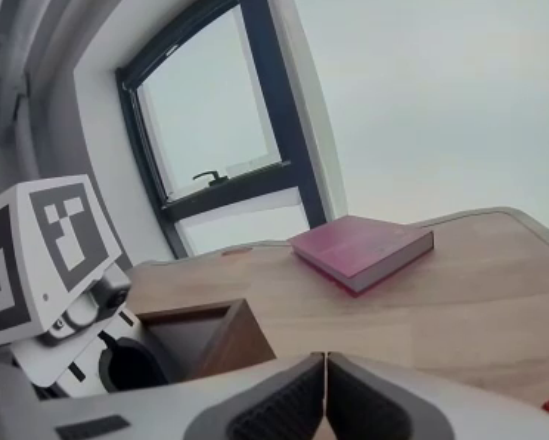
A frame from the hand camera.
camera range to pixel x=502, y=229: 24.8 cm
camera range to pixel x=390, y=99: 67.2 cm
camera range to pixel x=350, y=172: 82.1 cm
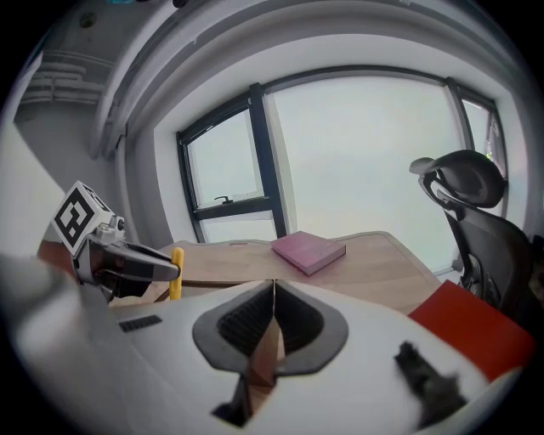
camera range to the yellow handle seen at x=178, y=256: 15.8 cm
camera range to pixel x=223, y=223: 115.3 cm
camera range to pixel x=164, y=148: 91.0 cm
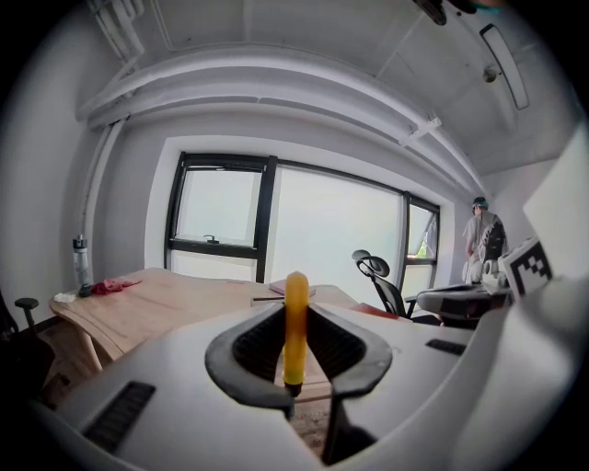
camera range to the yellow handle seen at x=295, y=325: 9.5 cm
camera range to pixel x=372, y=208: 148.6 cm
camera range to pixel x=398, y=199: 156.0 cm
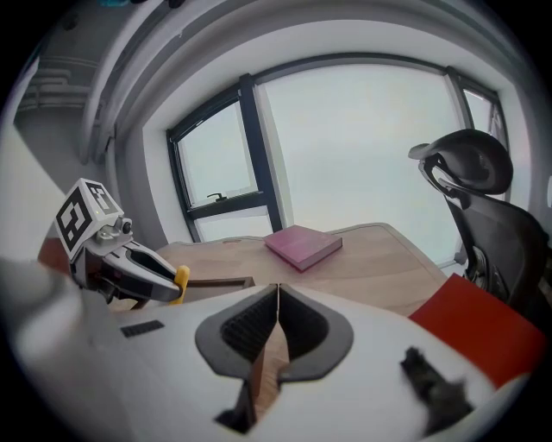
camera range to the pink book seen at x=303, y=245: 36.6 cm
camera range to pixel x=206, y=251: 56.3 cm
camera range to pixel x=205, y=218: 114.9 cm
